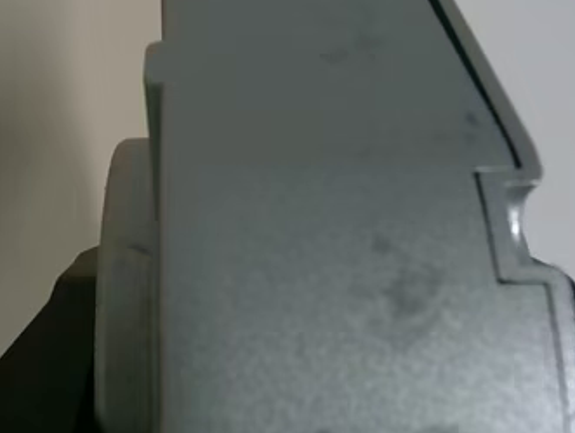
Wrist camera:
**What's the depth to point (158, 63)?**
Looks like 0.068 metres.

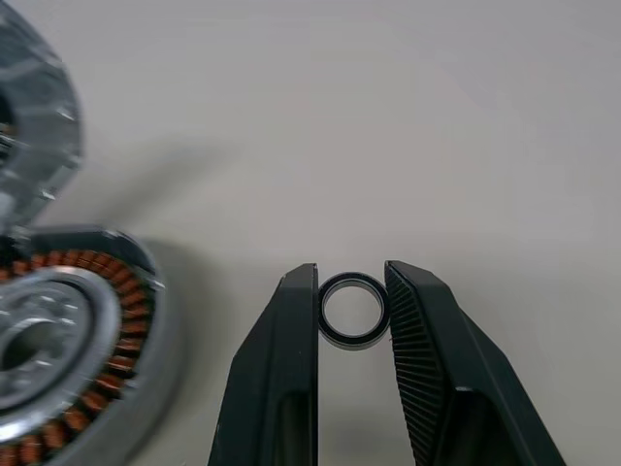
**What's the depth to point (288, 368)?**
Looks like 0.061 metres.

